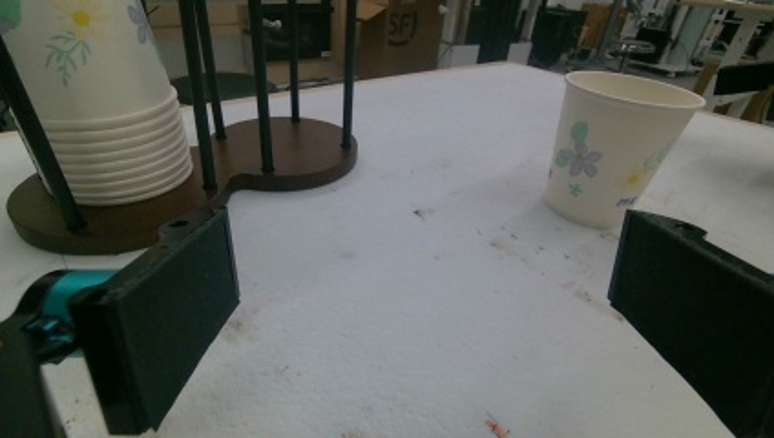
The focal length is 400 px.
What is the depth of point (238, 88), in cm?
112.1
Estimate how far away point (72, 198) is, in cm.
18.0
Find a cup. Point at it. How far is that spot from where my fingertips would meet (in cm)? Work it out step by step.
Where the fingertips would meet: pixel (420, 244), depth ~ 11.4 cm
Cup: pixel (617, 148), depth ~ 21.6 cm
Ahead = object depth - fingertip depth = 21.6 - 11.4 = 10.2 cm
Right of the fingertips ~ 11.7 cm
Down from the fingertips ~ -4.6 cm
Total distance = sqrt(ahead**2 + right**2 + down**2) = sqrt(10.2**2 + 11.7**2 + (-4.6)**2) = 16.2 cm
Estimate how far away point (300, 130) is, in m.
0.311
